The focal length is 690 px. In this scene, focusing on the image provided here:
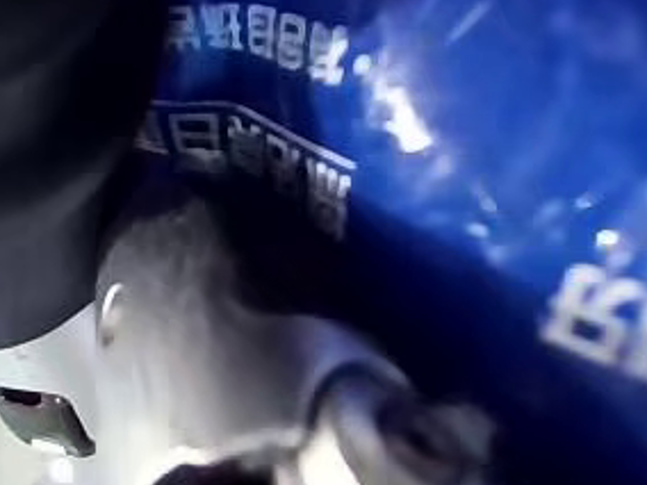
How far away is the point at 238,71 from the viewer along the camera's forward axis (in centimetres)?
7.3

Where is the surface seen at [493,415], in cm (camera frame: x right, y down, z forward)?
(1.4, 1.5, 6.4)

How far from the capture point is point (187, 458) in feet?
0.21

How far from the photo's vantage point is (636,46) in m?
0.05

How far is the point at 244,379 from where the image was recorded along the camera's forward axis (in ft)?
0.21

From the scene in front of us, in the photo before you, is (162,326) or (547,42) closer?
(547,42)

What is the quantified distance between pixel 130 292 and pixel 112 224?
1.1 cm

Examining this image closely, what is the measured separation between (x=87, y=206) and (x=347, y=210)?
3.5 cm

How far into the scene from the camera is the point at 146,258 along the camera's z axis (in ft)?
0.26

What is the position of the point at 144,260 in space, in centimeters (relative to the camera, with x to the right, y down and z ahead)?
(-2.1, 0.2, 7.9)

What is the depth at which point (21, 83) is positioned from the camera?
0.228 feet

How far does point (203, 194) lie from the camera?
80 millimetres

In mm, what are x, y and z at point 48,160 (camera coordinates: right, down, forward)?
(-32, -10, 77)

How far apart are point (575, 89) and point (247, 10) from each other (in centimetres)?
3.4

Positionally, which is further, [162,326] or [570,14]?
[162,326]

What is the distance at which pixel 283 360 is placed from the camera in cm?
6.4

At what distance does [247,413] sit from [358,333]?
0.01m

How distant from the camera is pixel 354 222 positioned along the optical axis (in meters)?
0.07
